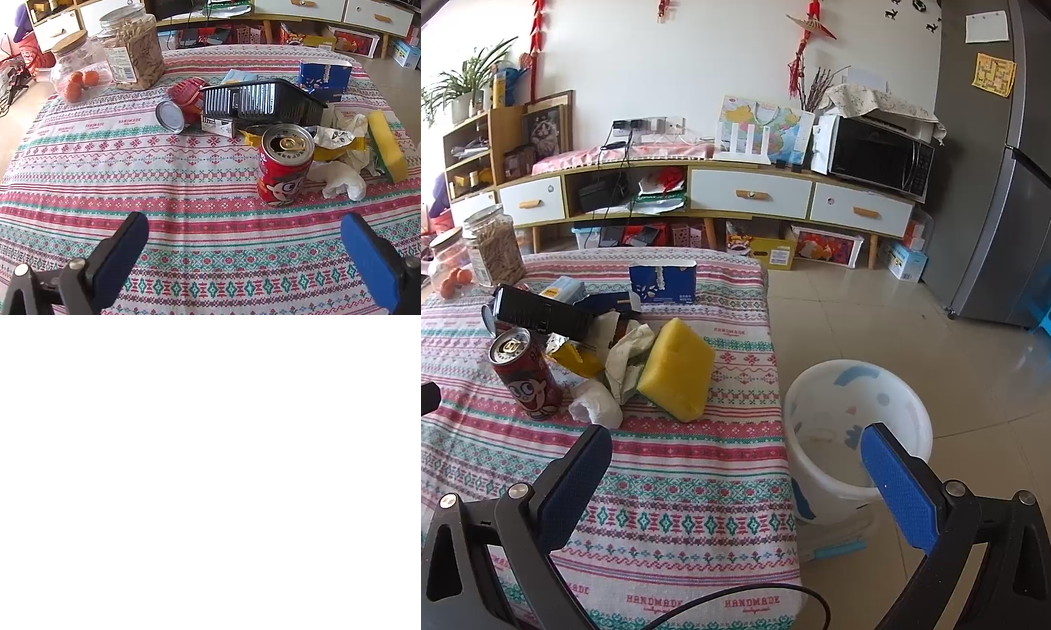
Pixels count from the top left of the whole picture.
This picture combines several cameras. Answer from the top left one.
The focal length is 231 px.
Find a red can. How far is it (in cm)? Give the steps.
Position in the image: (284, 165)
Edges: (258, 164), (310, 166)
Span in pixels = √((310 - 258)² + (166 - 164)²) = 52 px
Physical span ≈ 4.7 cm
Distance = focal length · physical span / span in pixels = 231 · 4.7 / 52 = 20.9 cm
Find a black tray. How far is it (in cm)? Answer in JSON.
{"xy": [261, 99], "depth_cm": 19.8}
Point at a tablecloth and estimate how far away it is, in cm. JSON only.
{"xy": [198, 175], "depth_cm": 27.8}
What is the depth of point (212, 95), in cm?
23.7
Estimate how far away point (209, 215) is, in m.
0.243
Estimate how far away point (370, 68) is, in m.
1.105
